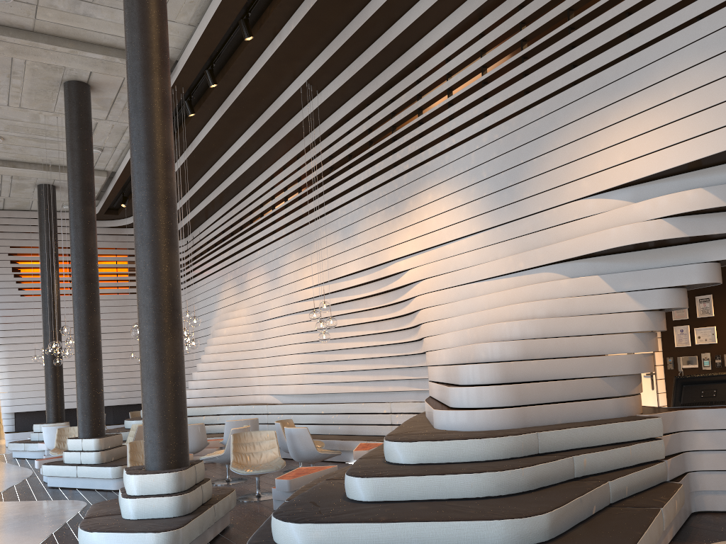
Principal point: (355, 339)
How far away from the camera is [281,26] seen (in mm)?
8098

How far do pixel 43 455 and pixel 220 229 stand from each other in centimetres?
621

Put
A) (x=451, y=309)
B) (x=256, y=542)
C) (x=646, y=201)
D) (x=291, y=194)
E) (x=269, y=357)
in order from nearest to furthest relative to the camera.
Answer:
1. (x=256, y=542)
2. (x=646, y=201)
3. (x=451, y=309)
4. (x=291, y=194)
5. (x=269, y=357)

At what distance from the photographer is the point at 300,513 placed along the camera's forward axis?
4016mm

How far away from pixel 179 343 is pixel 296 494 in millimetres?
1692

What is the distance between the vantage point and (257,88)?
9.42 m

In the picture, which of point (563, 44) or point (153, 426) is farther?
point (563, 44)

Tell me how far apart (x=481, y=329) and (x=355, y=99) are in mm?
4626

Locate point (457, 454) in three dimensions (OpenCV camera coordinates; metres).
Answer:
(0.73, 0.82, 4.46)

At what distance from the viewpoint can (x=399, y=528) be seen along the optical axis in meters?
3.65

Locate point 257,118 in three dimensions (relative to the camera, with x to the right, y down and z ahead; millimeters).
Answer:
(-1659, -3716, 10505)

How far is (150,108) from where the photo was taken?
213 inches

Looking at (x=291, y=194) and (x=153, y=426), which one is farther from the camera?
(x=291, y=194)

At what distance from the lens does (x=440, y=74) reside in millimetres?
7448

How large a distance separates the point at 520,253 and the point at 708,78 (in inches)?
85.3

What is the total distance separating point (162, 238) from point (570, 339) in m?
3.60

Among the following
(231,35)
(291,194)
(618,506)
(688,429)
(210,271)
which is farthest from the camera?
(210,271)

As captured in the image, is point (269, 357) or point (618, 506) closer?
point (618, 506)

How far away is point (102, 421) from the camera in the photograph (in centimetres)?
918

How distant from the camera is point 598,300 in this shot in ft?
18.0

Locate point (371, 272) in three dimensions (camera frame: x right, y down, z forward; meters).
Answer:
(0.22, -0.96, 8.90)

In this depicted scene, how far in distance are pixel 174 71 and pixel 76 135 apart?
67.9 inches

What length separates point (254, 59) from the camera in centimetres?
888
